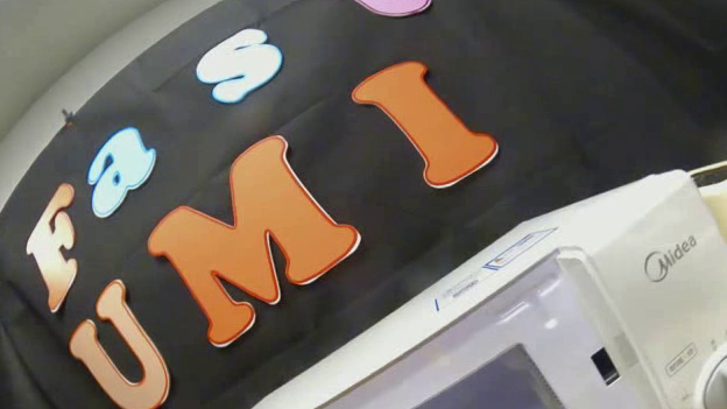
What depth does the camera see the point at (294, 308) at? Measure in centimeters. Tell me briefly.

Roughly 61.1 cm.

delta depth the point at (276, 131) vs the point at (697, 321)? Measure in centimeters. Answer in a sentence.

Depth difference is 58.3 cm.

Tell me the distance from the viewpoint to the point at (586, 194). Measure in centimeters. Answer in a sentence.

It's roughly 60.1 cm from the lens.

